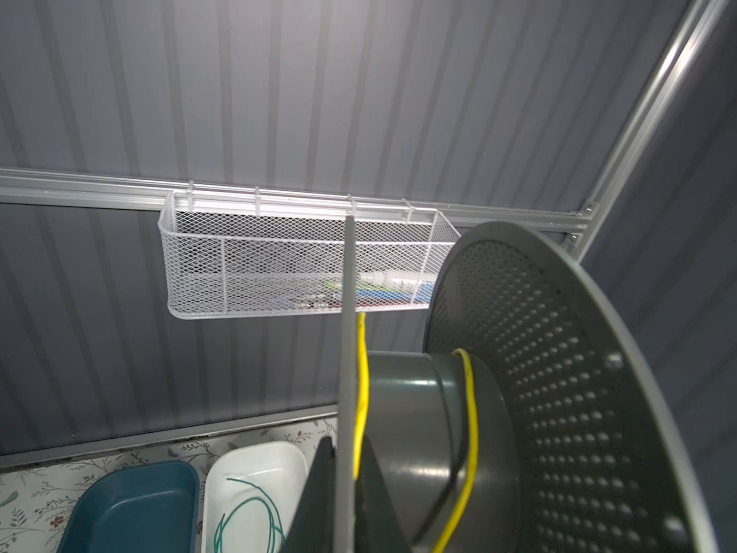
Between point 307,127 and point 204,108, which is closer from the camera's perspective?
point 204,108

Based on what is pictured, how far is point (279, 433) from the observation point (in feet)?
2.083

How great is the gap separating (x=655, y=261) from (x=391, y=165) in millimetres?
507

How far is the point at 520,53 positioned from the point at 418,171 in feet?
0.674

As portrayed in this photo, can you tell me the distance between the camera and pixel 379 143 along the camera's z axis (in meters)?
0.467

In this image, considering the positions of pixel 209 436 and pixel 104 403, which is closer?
pixel 104 403

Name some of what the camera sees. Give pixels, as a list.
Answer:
- white mesh basket (196, 267)

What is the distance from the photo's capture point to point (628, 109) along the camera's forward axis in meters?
0.603

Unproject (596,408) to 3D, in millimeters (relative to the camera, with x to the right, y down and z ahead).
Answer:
(60, 33, 87)

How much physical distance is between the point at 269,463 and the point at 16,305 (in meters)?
0.451

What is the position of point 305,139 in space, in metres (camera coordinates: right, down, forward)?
(-0.090, -0.178, 0.428)

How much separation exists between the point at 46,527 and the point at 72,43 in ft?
2.040

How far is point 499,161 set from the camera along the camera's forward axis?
0.560 m

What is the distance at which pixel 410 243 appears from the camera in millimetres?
418

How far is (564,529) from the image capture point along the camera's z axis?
0.092 m

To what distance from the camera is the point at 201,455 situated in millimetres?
563

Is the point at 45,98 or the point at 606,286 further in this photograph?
the point at 606,286

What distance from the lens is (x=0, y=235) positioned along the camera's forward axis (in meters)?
0.353
